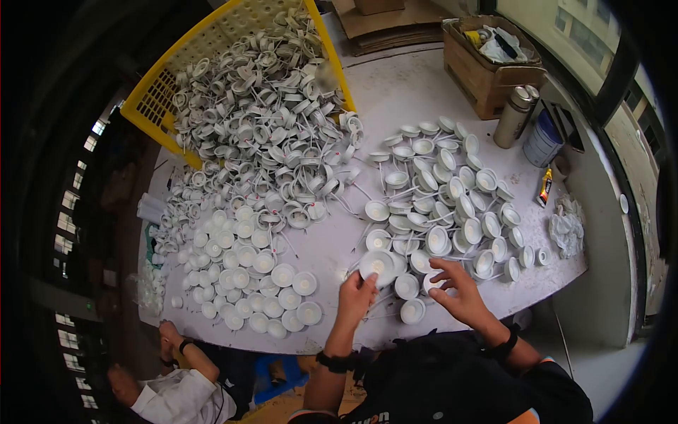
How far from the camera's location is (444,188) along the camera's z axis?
1.929ft

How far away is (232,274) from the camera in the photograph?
0.645 metres

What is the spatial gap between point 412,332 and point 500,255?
333mm

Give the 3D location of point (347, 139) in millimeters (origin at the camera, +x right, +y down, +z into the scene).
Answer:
(12, -254, 775)

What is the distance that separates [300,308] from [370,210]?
0.354m

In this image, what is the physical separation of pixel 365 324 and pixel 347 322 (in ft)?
0.820

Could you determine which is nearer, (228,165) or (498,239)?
(498,239)

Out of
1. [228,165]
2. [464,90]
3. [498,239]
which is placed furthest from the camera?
[228,165]

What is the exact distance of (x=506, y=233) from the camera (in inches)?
20.37

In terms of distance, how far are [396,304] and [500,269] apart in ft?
1.076

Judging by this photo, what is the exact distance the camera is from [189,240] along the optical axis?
0.855m

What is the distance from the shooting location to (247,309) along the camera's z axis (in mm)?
634

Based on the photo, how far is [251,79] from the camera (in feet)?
1.985

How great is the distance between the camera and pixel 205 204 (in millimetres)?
869

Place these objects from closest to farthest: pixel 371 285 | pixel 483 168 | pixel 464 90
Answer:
pixel 371 285
pixel 483 168
pixel 464 90

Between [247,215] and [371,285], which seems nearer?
[371,285]

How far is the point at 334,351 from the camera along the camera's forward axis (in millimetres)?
320

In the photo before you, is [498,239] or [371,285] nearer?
[371,285]

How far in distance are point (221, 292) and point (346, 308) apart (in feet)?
1.905

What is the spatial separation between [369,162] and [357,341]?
0.562 m

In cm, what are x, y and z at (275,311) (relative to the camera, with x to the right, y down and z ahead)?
(-22.1, 33.2, 61.8)

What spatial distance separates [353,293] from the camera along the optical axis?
1.210 ft

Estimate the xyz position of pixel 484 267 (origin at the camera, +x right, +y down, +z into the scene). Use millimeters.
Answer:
(374, 156, 472)
